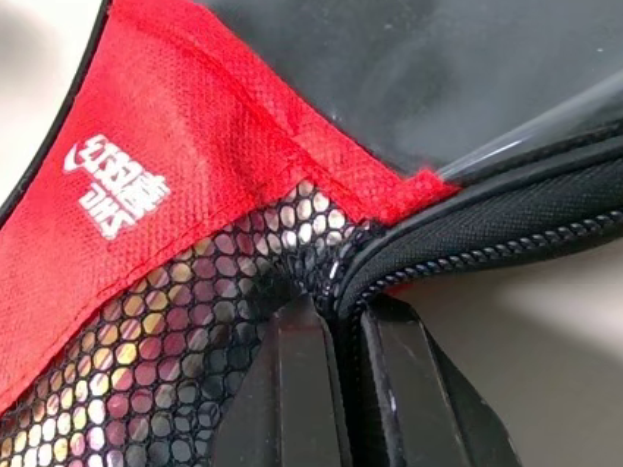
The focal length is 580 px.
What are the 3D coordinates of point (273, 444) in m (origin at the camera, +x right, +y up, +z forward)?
(-0.004, -0.024, 0.063)

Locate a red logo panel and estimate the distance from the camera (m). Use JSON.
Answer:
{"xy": [113, 189], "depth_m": 0.112}

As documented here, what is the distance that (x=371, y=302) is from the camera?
8.5 centimetres

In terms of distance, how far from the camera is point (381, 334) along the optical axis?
0.076 metres

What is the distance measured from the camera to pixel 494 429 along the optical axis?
0.066 m

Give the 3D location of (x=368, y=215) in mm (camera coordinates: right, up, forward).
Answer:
(9, 3, 91)

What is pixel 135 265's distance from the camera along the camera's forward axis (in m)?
0.104

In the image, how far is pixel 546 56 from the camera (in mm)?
94

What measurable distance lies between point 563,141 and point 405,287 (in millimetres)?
30

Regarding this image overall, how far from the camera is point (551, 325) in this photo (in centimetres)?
9.1

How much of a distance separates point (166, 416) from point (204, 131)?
52mm

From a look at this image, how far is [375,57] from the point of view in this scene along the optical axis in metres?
0.112

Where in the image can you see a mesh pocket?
[113, 466]

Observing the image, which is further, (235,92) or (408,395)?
(235,92)

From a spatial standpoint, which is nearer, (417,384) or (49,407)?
(417,384)

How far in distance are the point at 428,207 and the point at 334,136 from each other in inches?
0.94

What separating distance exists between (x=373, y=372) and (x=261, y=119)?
56 millimetres

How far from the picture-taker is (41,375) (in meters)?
0.109
